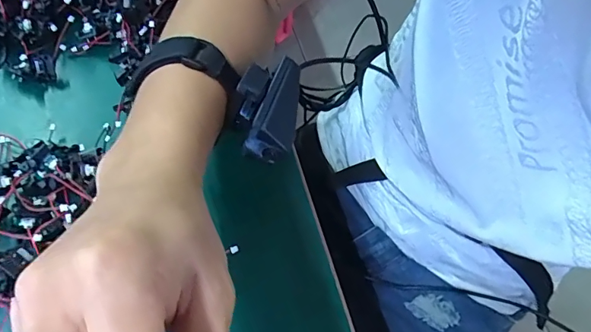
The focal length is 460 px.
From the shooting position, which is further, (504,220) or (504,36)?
(504,220)

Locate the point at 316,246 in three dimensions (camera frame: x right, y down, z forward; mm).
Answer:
(16, 59, 340)

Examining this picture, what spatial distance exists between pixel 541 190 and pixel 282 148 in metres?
0.203

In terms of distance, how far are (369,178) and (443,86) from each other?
0.159 m

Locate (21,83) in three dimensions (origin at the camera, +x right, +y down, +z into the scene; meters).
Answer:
(-0.229, -0.069, 0.372)

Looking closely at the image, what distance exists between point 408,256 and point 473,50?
23.3cm

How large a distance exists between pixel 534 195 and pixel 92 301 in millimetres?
320

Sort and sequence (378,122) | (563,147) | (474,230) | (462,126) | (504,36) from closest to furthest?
(504,36) → (563,147) → (462,126) → (474,230) → (378,122)

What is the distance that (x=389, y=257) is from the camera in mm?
458

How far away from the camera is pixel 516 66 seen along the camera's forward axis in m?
0.278

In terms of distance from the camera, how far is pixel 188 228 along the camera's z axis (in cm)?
16.2

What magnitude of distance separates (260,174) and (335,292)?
102 mm

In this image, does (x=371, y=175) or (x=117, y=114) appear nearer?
(x=117, y=114)

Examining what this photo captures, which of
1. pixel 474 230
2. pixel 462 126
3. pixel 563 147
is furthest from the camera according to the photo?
pixel 474 230

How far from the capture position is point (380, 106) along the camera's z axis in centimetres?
45.8

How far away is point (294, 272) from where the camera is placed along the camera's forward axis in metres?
0.335

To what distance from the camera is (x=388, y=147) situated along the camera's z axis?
43.8 centimetres

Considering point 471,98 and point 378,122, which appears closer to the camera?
point 471,98

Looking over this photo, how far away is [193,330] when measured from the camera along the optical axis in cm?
16.1

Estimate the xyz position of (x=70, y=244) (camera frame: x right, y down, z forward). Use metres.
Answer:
(-0.072, 0.025, 0.145)

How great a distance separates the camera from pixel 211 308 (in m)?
0.164

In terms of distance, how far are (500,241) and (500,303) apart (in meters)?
0.116

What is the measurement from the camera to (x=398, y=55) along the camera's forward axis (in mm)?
450
